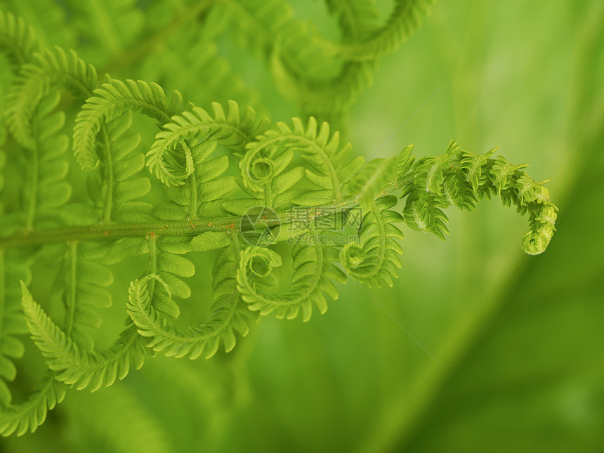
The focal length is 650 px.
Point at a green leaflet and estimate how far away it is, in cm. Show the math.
Location: (79, 357)
Endpoints: (28, 325), (138, 369)
Apparent size = √((138 - 28)² + (369 - 325)²) = 118 px
True size ≈ 3.7 cm
Distance = focal length · true size / apparent size = 650 · 3.7 / 118 = 20.4 cm
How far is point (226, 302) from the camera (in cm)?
20.5
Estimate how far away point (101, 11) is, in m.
0.26
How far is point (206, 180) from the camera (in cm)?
21.0
